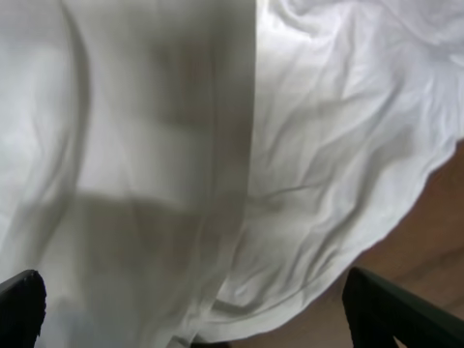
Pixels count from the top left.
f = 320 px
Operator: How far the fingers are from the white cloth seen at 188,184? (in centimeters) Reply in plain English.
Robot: The white cloth seen at 188,184 sits 11.9 centimeters from the gripper's fingertips.
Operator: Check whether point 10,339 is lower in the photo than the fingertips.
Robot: Yes.
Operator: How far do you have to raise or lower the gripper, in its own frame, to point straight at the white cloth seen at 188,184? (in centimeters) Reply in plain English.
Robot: The up/down move of the end effector in its own frame that lines it up with the white cloth seen at 188,184 is 2.7 centimeters down.
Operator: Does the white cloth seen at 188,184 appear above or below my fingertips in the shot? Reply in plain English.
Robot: In the shot, the white cloth seen at 188,184 is above the fingertips.
